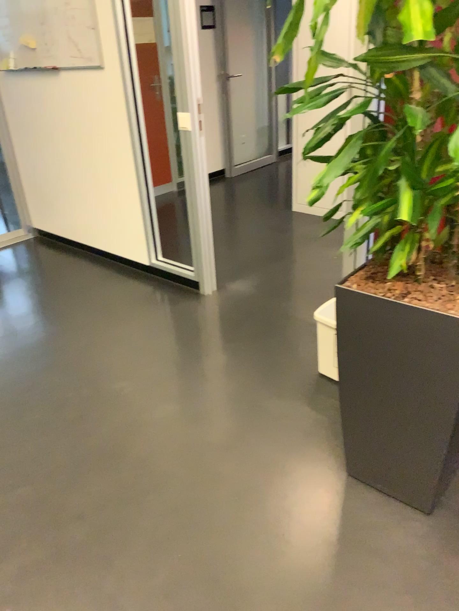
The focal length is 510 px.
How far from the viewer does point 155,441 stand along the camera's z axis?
2010 millimetres

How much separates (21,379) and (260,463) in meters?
1.27

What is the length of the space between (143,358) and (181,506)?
97cm

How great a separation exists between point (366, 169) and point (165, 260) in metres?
2.26

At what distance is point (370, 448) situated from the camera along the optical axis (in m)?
1.66

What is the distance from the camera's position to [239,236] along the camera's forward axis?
4059mm

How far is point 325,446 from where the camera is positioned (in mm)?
1919

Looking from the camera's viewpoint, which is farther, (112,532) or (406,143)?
(112,532)

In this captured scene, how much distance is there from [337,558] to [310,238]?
8.92ft

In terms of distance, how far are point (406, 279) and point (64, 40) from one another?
2.73 metres

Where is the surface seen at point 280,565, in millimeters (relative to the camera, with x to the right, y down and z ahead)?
(151, 786, 1499)

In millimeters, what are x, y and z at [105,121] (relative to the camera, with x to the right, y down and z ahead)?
(-771, -1110, 3189)

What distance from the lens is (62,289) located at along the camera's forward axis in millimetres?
3369

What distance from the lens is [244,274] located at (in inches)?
133

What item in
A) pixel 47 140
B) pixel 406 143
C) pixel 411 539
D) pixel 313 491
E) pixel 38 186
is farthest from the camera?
pixel 38 186

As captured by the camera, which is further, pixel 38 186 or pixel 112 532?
pixel 38 186

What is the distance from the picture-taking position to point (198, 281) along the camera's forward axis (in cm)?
315

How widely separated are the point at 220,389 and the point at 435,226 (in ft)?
4.35

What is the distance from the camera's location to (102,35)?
289cm

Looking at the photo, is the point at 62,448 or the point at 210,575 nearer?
the point at 210,575

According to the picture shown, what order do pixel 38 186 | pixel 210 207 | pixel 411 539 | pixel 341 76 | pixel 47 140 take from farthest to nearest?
1. pixel 210 207
2. pixel 38 186
3. pixel 47 140
4. pixel 411 539
5. pixel 341 76

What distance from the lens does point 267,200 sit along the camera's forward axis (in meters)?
4.93

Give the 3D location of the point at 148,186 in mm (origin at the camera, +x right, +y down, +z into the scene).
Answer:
(-518, -728, 3289)
